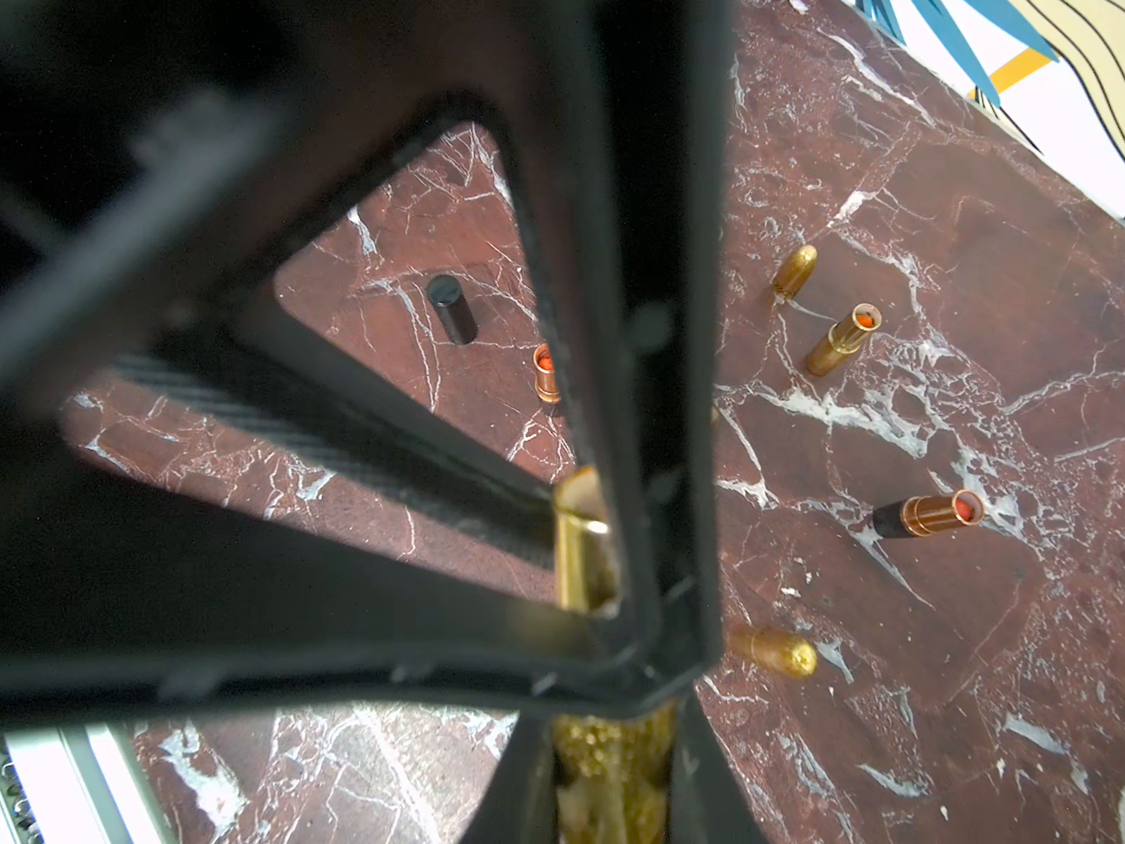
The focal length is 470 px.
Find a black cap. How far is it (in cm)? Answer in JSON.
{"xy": [442, 291], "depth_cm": 27.5}
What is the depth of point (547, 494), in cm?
7.4
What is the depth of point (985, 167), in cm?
38.5
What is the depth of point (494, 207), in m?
0.348
